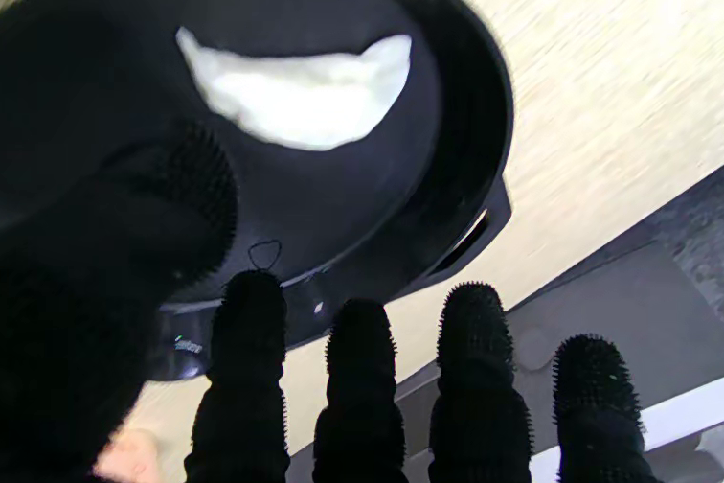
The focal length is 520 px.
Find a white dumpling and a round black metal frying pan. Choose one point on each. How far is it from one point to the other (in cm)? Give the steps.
White dumpling: at (306, 103), depth ≈ 18.6 cm
Round black metal frying pan: at (374, 213), depth ≈ 28.0 cm
Difference in the image plane ≈ 4.7 cm
Depth difference = 28.0 − 18.6 = 9.4 cm
Total distance = √(difference in the image plane² + depth difference²) = √(4.7² + 9.4²) = 10.5 cm
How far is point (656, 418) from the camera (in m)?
0.371
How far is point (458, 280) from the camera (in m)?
0.397
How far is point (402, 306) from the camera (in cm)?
41.0
